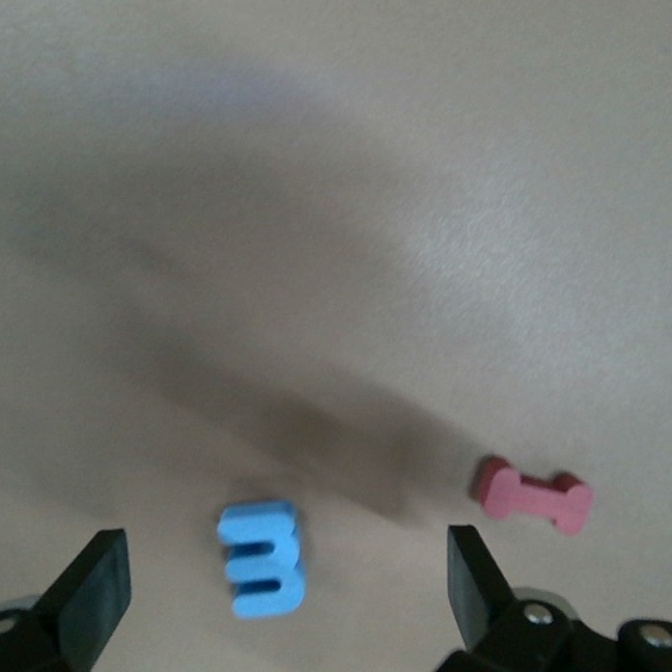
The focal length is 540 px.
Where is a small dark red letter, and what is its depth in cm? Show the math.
Pixel: (532, 496)
Endpoints: (472, 481), (590, 509)
Span in pixels = sqrt((590 - 472)**2 + (509 - 481)**2) = 121 px
Physical span ~ 3.6 cm
Distance from the camera = focal length * physical span / span in pixels = 540 * 3.6 / 121 = 16.1 cm
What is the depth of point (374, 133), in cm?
14.6
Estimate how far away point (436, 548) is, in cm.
17.4
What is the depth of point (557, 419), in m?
0.163
